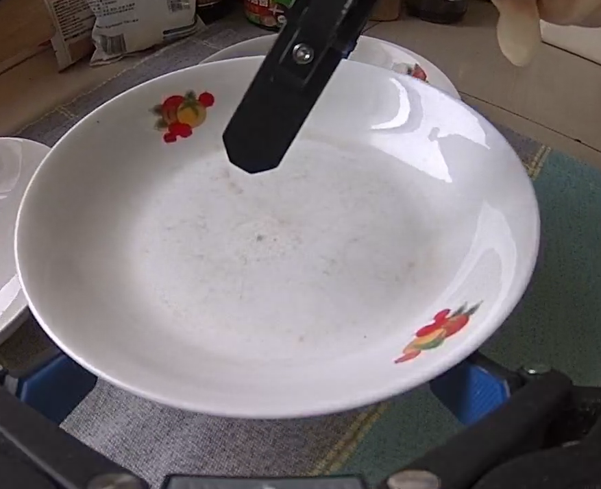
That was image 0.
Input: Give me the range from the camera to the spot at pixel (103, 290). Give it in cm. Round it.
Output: 15 cm
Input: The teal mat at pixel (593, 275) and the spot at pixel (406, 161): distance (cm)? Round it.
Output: 14 cm
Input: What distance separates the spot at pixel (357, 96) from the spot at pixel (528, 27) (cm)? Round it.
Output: 8 cm
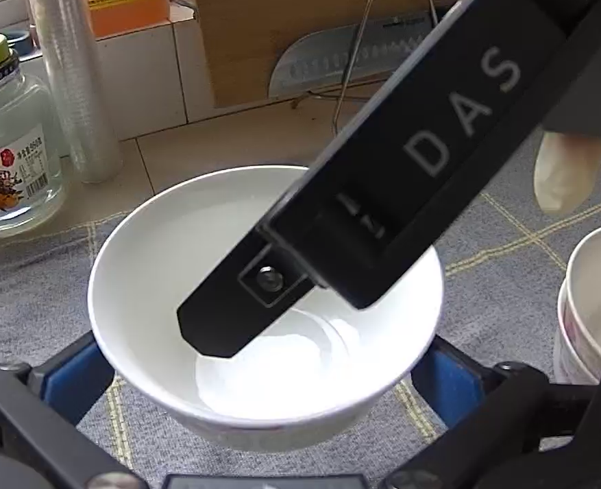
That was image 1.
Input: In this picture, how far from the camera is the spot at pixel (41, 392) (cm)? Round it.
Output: 10 cm
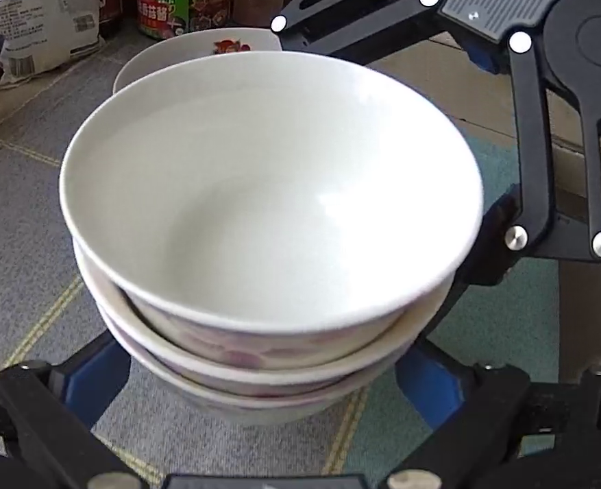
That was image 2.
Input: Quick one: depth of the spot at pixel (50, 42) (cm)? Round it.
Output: 38 cm
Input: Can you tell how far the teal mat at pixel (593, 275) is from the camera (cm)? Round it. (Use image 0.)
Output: 25 cm
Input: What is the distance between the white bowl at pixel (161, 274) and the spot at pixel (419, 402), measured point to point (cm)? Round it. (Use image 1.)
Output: 16 cm
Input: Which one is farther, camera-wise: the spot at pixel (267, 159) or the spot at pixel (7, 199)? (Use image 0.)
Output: the spot at pixel (7, 199)
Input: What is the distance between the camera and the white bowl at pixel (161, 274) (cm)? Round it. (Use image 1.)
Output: 17 cm
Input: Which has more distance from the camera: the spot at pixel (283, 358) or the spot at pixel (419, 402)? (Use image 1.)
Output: the spot at pixel (419, 402)
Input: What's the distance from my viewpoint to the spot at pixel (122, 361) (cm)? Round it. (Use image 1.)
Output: 12 cm
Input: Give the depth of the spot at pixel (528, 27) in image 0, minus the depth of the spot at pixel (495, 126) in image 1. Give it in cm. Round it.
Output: 11 cm
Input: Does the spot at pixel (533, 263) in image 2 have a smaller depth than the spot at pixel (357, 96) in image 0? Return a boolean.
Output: false
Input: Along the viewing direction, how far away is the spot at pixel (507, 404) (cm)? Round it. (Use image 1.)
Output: 9 cm
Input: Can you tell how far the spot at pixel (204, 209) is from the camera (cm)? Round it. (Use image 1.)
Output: 19 cm
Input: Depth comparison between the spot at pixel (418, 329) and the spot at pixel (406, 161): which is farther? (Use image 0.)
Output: the spot at pixel (406, 161)
